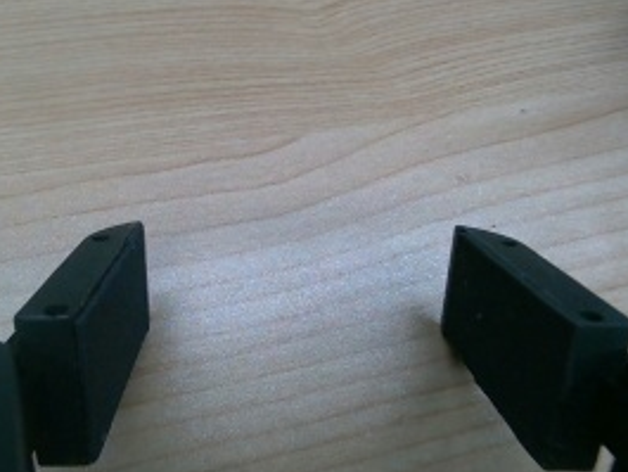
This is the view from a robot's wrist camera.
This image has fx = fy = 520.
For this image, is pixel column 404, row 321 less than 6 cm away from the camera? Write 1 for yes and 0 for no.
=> 0
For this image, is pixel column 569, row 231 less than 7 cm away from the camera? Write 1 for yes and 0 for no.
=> 0
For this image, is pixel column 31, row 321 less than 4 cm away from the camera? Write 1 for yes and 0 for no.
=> 0
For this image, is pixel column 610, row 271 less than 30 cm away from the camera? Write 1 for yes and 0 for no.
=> 1
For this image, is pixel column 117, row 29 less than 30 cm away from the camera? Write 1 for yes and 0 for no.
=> 1
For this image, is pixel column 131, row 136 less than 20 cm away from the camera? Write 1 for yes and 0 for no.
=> 1
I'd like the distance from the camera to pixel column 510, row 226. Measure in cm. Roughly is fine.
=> 13
